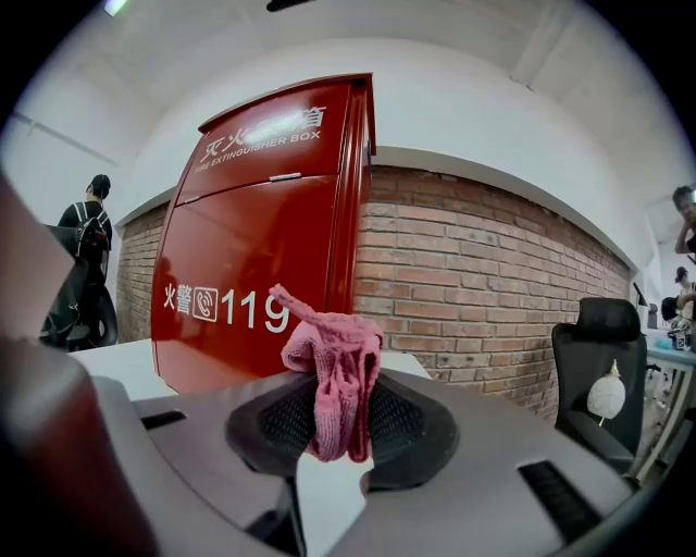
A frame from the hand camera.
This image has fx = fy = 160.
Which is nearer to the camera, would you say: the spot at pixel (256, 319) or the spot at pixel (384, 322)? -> the spot at pixel (256, 319)
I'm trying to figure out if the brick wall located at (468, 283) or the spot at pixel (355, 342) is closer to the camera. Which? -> the spot at pixel (355, 342)
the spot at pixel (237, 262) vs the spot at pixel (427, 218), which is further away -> the spot at pixel (427, 218)
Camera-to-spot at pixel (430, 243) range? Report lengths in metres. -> 0.541 meters
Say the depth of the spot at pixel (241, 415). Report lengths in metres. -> 0.048 meters
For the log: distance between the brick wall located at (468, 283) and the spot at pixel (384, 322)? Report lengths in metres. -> 0.342 meters
